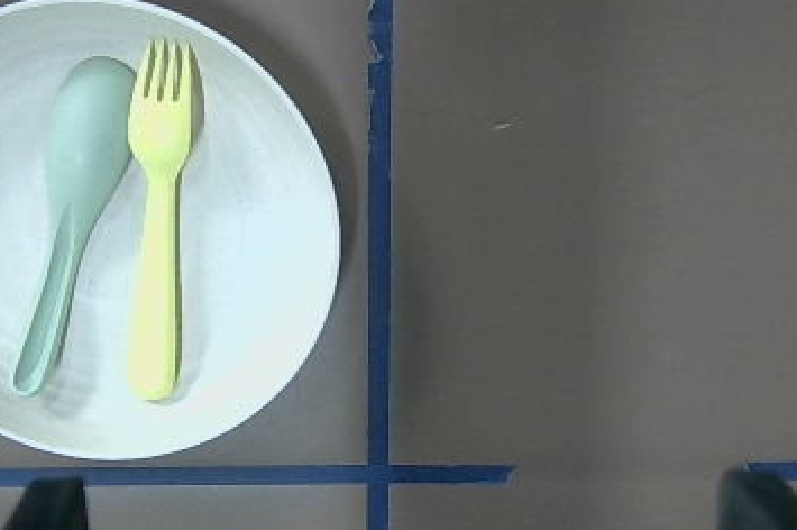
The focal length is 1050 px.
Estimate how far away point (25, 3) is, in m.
0.401
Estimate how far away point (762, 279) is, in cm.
45.5
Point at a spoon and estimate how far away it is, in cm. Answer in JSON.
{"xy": [90, 104], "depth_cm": 42.2}
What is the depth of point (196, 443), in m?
0.457
